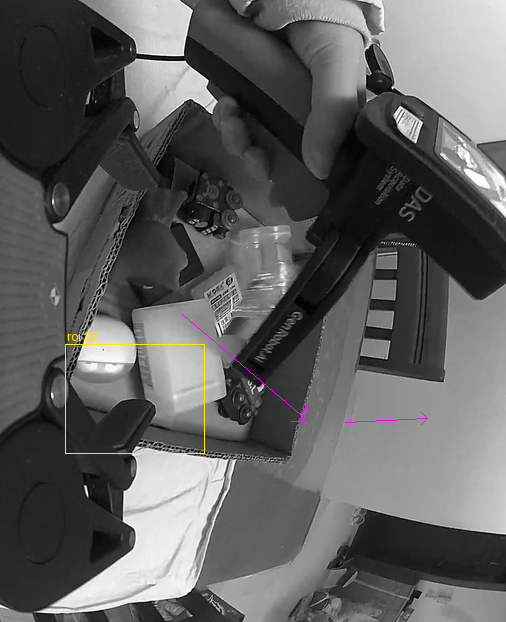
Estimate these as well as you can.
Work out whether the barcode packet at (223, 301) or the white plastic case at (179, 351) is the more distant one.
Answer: Probably the barcode packet.
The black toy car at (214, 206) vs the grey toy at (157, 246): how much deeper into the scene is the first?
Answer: Just about 0.059 m.
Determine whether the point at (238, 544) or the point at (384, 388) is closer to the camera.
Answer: The point at (238, 544) is closer.
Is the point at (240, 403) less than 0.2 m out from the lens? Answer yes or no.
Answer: no
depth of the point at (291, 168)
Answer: Roughly 0.146 m.
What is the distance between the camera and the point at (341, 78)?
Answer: It's 0.103 m away.
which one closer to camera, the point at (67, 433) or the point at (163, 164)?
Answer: The point at (67, 433).
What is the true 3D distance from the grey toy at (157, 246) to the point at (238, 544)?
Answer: The distance is about 0.402 m.
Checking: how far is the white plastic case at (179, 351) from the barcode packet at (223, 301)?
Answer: Estimated: 0.084 m.
